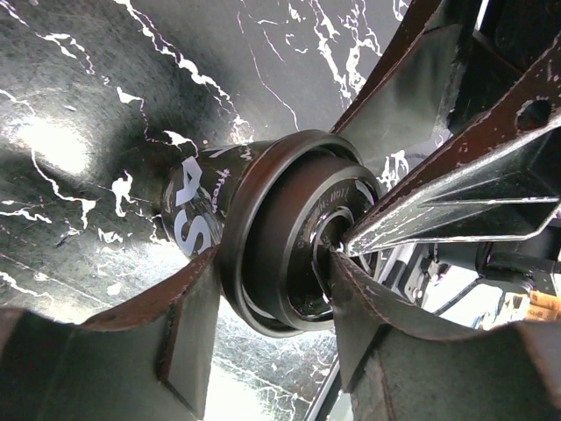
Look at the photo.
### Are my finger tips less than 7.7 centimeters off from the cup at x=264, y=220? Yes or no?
yes

